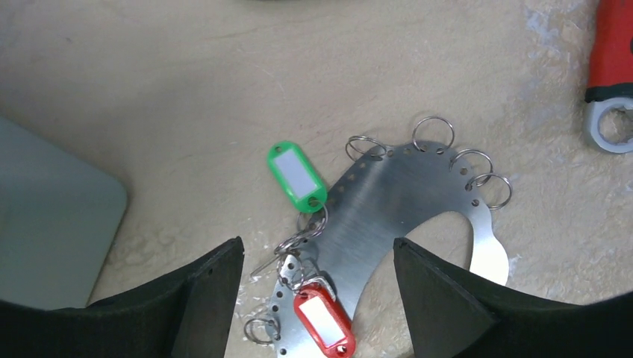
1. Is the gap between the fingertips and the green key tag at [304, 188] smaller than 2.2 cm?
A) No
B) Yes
A
